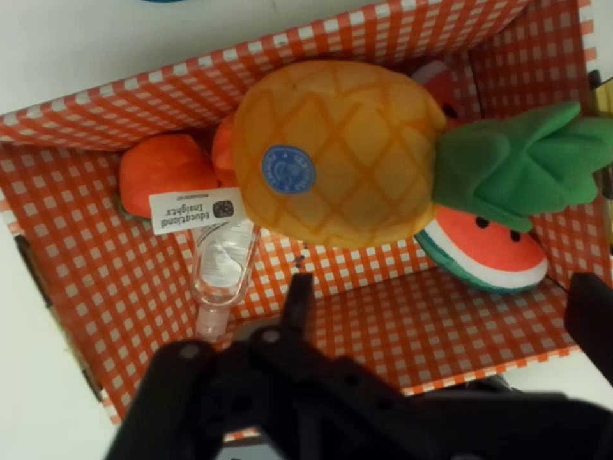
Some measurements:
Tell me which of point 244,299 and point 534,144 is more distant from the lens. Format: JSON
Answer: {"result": "point 244,299"}
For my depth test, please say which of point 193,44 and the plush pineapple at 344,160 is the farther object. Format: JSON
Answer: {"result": "point 193,44"}
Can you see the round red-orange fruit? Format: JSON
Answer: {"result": true}
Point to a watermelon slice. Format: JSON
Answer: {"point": [491, 249]}
